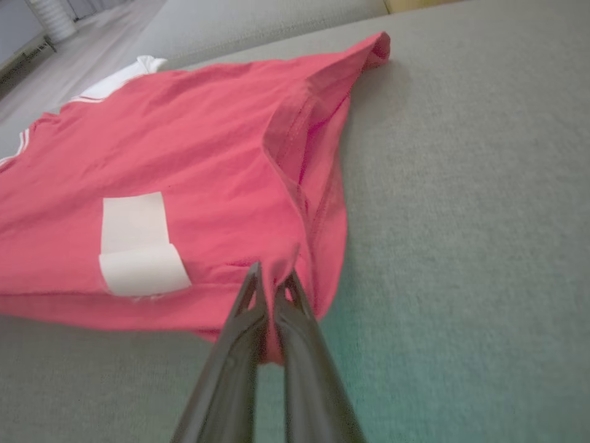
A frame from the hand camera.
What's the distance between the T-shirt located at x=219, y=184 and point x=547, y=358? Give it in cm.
19.6
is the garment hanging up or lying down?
It's lying on the grey fabric surface, with part of its edge folded over.
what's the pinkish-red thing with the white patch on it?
a piece of clothing, looks like a shirt
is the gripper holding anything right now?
Yes, it has a pinch of the pinkish-red fabric between its jaws.
